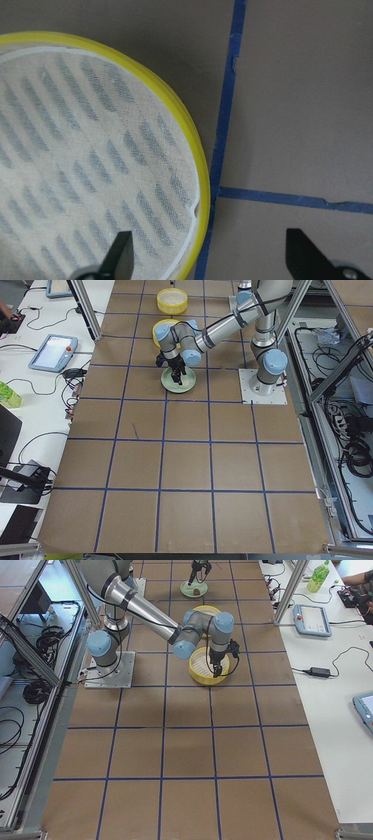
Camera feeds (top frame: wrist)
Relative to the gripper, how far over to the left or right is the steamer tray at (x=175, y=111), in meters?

Approximately 0.020 meters to the left.

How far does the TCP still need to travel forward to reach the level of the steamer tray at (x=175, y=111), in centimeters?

Still 3.3 centimeters.

